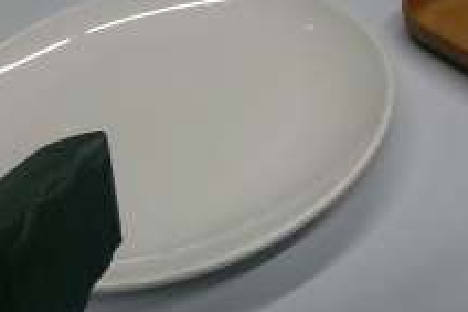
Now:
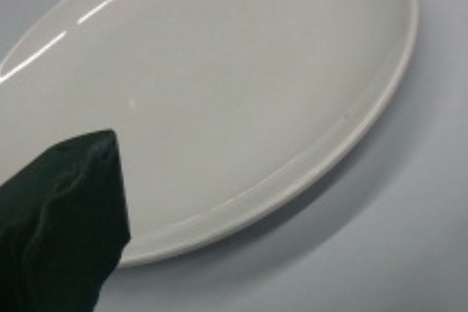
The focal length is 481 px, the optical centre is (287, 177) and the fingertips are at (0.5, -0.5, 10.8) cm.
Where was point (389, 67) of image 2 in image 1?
[364, 140]
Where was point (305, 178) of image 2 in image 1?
[279, 230]
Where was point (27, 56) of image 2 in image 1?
[0, 66]
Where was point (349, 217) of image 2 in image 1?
[314, 273]
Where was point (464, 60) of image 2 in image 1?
[427, 145]
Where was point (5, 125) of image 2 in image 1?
out of view
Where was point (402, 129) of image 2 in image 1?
[369, 199]
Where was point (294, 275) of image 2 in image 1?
out of view
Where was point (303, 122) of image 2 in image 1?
[279, 178]
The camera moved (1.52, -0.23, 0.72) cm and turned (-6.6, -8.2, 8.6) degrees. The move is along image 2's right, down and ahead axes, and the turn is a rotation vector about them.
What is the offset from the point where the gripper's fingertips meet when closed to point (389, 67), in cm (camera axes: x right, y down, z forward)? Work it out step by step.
Same point in image 1: (364, 140)
Lens distortion: small
Without the rotation = (364, 140) rotated by (6.6, 8.2, -8.6) degrees = (427, 64)
Shift in x = 427 - 389 = 38 px
Pixels from centre = 427 - 287 = 140 px
Depth = (focal length * move right - pixels from centre * move ahead) / shift = (481 * 1.52 - 140 * 0.72) / 38 = (731.12 - 100.8) / 38 = 630.32 / 38 = 16.6 cm
Right of the camera = (x - centre x) * depth / focal length = (389 - 287) * 16.6 / 481 = 3.5 cm
Down from the camera = (y - centre y) * depth / focal length = (67 - 177) * 16.6 / 481 = -3.8 cm
Offset = (right, down, depth) - fingertips = (3.5, -3.8, 16.6) - (0.5, -0.5, 10.8) = (3.0, -3.3, 5.8) cm
Is that point where the fingertips would close? no
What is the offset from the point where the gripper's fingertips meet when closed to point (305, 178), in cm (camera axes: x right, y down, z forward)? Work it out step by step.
Same point in image 1: (279, 230)
Lens distortion: small
Without the rotation = (279, 230) rotated by (6.6, 8.2, -8.6) degrees = (352, 170)
Shift in x = 352 - 305 = 47 px
Pixels from centre = 352 - 287 = 65 px
Depth = (focal length * move right - pixels from centre * move ahead) / shift = (481 * 1.52 - 65 * 0.72) / 47 = (731.12 - 46.8) / 47 = 684.32 / 47 = 14.6 cm
Right of the camera = (x - centre x) * depth / focal length = (305 - 287) * 14.6 / 481 = 0.5 cm
Down from the camera = (y - centre y) * depth / focal length = (178 - 177) * 14.6 / 481 = 0.0 cm
Offset = (right, down, depth) - fingertips = (0.5, 0.0, 14.6) - (0.5, -0.5, 10.8) = (0.0, 0.5, 3.8) cm
Is that point where the fingertips would close? no
